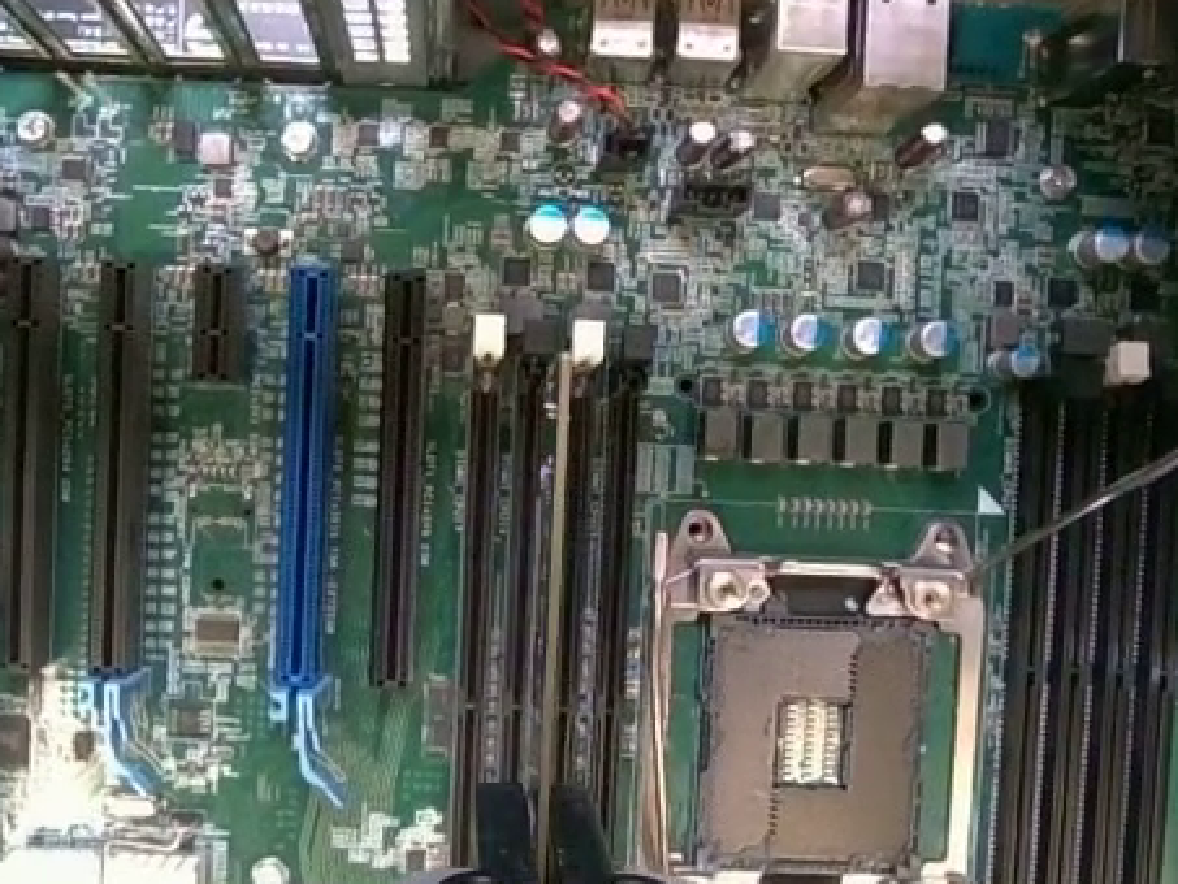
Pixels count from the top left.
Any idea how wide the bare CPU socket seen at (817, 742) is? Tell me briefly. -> The true width of the bare CPU socket seen at (817, 742) is 4.8 centimetres.
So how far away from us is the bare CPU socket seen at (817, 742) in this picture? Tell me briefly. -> The camera is separated from the bare CPU socket seen at (817, 742) by 23.1 centimetres.
